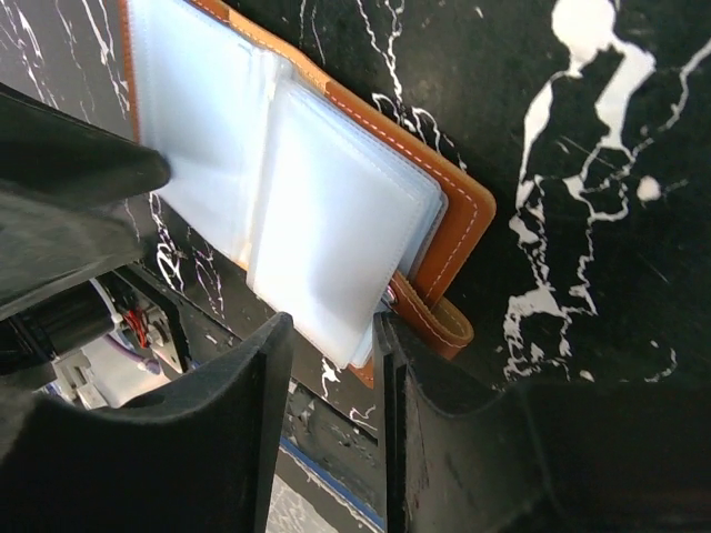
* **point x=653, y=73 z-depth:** 7.9 cm
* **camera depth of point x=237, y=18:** 13.2 cm
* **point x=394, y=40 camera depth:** 10.8 cm
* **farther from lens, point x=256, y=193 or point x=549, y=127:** point x=256, y=193
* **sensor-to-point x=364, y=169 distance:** 11.7 cm
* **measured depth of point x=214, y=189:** 17.7 cm
